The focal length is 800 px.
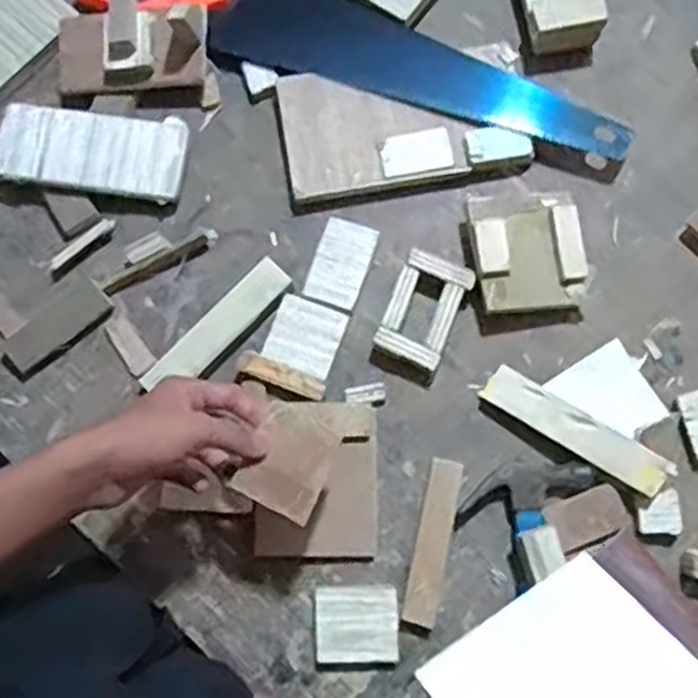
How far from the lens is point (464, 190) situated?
719 millimetres

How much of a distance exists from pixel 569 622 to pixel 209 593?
0.289 metres

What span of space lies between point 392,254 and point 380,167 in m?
0.078

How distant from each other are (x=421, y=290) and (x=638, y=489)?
9.53 inches

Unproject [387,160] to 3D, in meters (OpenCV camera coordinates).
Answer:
(0.035, -0.169, 0.708)

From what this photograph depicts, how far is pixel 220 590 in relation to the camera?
67.0cm

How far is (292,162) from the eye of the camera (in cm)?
72.8

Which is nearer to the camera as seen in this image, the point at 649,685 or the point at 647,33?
the point at 649,685

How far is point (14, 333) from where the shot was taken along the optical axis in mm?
718

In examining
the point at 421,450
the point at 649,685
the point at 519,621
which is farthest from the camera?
the point at 421,450

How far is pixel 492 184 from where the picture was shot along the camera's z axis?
722mm

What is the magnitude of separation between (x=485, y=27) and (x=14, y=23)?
18.25 inches

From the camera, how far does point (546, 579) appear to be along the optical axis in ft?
1.998

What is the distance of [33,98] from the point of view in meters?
0.762

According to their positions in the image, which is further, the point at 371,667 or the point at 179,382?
the point at 371,667

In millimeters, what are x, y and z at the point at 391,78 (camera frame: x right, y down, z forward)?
(41, -254, 742)

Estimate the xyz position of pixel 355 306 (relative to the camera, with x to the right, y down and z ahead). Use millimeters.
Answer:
(6, -38, 702)

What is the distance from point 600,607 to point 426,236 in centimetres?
34.0

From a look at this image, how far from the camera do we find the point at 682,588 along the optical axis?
65.4cm

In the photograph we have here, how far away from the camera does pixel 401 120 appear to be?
0.721m

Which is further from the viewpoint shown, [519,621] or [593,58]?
[593,58]

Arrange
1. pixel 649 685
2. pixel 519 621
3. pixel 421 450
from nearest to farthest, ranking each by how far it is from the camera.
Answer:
pixel 649 685 < pixel 519 621 < pixel 421 450

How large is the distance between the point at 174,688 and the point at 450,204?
1.478ft
